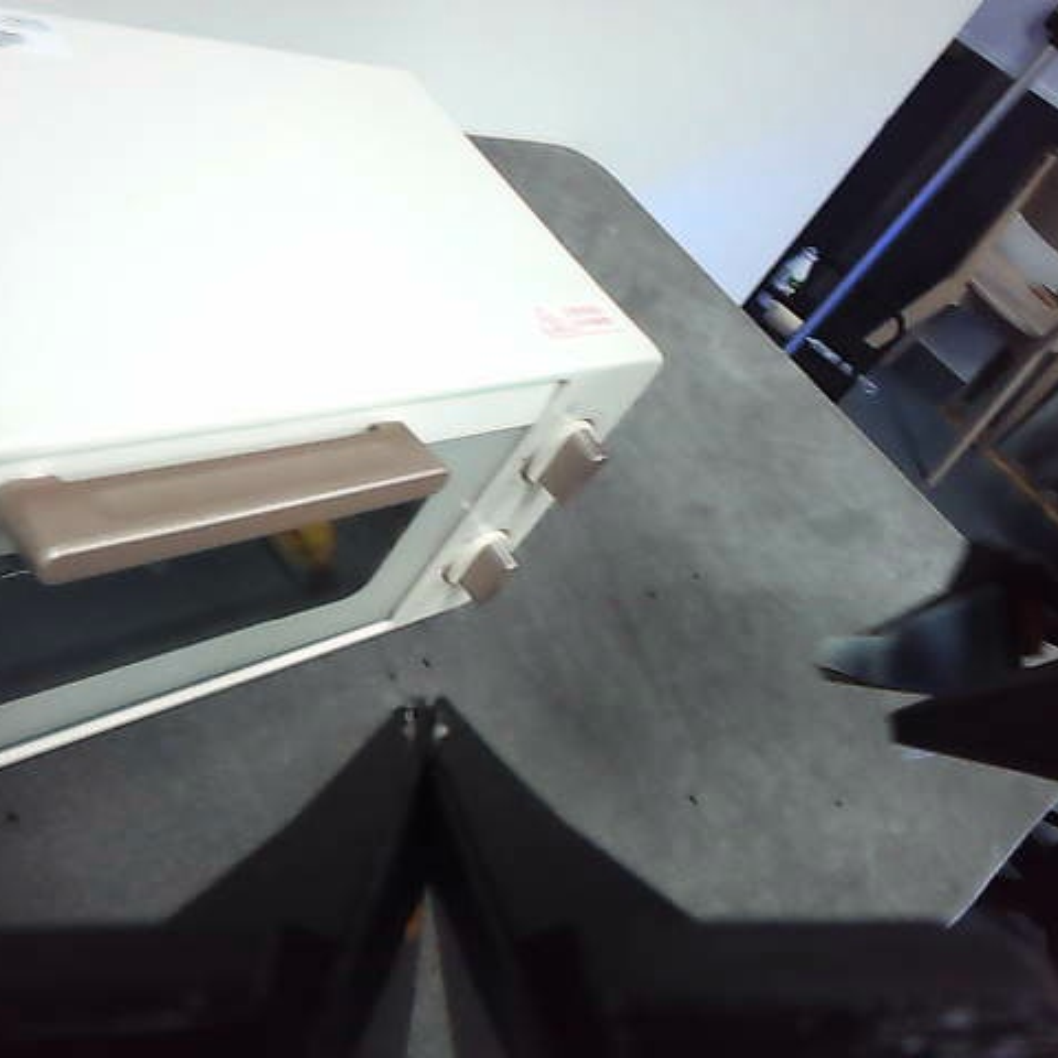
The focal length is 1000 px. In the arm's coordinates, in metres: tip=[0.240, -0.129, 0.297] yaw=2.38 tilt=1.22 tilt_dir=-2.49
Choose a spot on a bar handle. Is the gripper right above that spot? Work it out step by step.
Bar handle: at (221, 501)
Where the gripper would land: below the picture
Gap right in the picture: about -0.022 m
Gap up in the picture: about 0.135 m
Picture right, in the arm's axes = (cos(yaw), sin(yaw)) = (cos(2.38), sin(2.38)) = (-0.724, 0.690)
Picture up, in the arm's axes = (-sin(yaw), cos(yaw)) = (-0.690, -0.724)
Move = gap right * picture right + gap up * picture up = -0.022 * (-0.724, 0.690) + 0.135 * (-0.690, -0.724) = (-0.077, -0.113) m
New position = tip + move = (0.240, -0.129) + (-0.077, -0.113) = (0.163, -0.242) m
Distance to move = sqrt((-0.077)^2 + (-0.113)^2) = 0.137 m
Lined up (within 0.02 m)? 0.137 >= 0.02, so no
